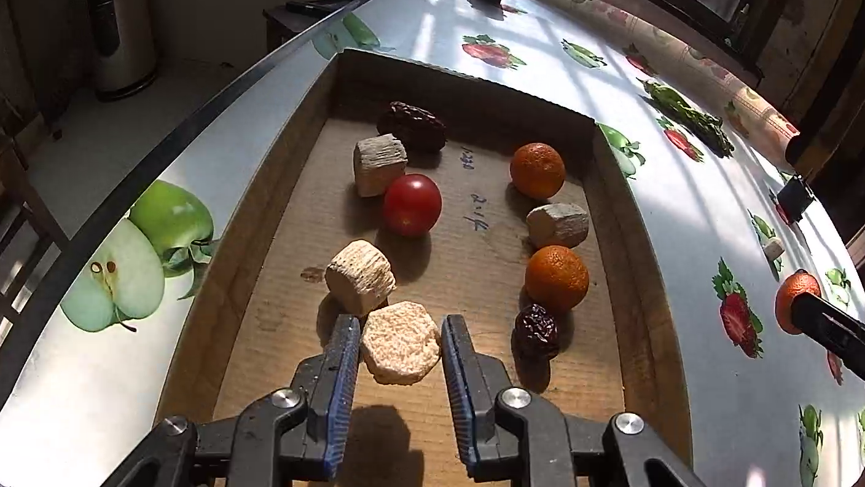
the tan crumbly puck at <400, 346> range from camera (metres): 0.116
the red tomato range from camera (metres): 0.177
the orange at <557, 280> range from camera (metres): 0.165
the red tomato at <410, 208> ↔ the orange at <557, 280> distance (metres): 0.077
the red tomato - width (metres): 0.028
